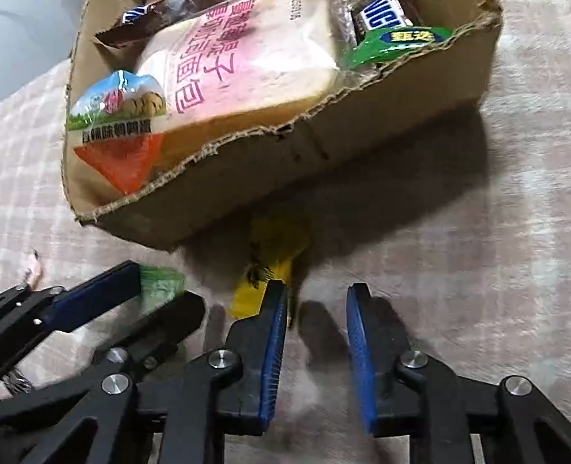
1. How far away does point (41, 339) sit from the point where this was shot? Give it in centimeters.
Somewhere near 12.7 centimeters.
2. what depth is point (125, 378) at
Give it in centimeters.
Its depth is about 7.3 centimeters.
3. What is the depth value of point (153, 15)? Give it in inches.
The depth is 6.4 inches.
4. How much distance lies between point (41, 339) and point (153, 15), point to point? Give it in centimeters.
Best guess: 18.2 centimeters.
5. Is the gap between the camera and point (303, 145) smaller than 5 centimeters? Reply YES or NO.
NO
